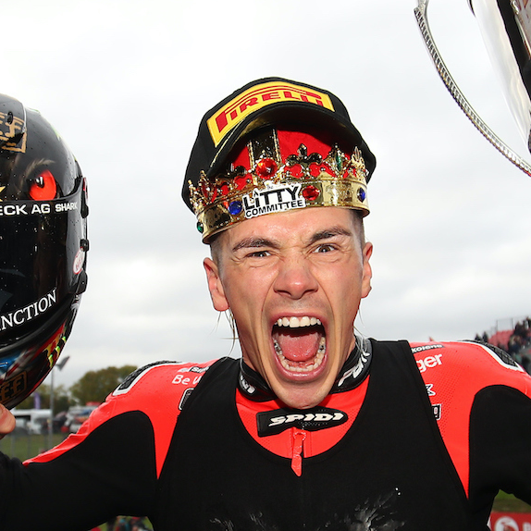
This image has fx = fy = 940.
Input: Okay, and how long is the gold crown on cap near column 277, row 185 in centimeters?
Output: 18.6 centimetres
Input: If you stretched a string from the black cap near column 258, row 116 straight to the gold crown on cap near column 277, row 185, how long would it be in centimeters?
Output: 7.3 centimetres
